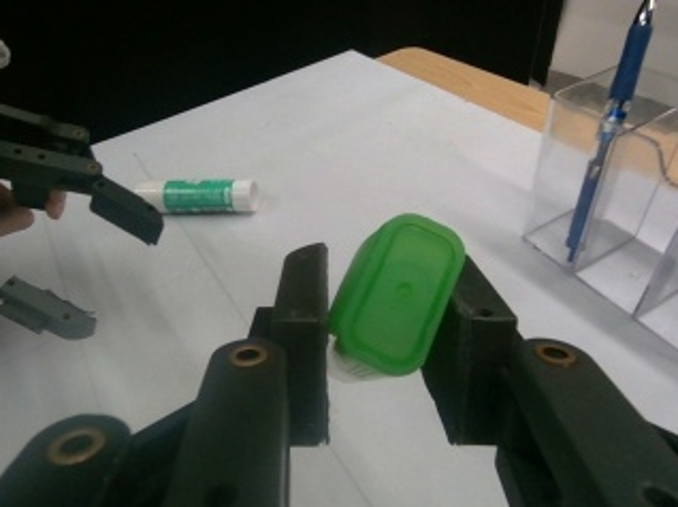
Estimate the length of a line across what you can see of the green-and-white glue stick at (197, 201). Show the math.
True size ≈ 2.6 cm
Opposite edges: (197, 180), (197, 214)
Size in the image = 214 − 180 = 34 px
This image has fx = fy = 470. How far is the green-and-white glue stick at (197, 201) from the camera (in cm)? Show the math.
Distance from the camera = focal length × true size / size in the image = 470 × 2.6 / 34 = 35.9 cm
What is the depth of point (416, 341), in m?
0.08
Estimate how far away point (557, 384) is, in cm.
6.4
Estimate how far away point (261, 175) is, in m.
0.40
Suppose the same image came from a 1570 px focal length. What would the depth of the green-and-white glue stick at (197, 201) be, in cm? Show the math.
Distance from the camera = focal length × true size / size in the image = 1570 × 2.6 / 34 = 120.1 cm
